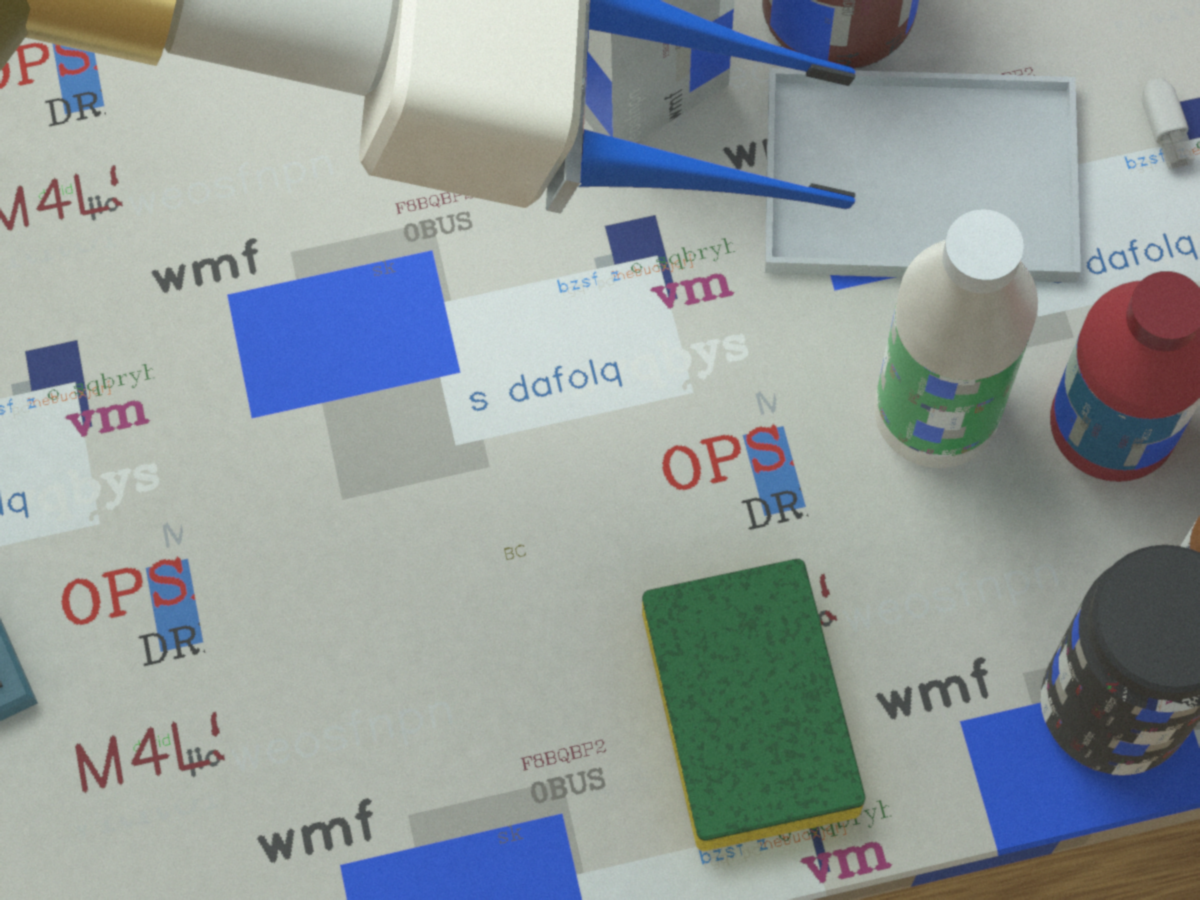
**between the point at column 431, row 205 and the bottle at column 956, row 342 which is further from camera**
The point at column 431, row 205

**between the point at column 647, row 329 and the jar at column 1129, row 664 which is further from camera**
The point at column 647, row 329

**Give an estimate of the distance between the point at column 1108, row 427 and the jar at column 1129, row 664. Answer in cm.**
About 14.4 centimeters

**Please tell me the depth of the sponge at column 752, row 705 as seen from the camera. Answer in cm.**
About 108.6 centimeters

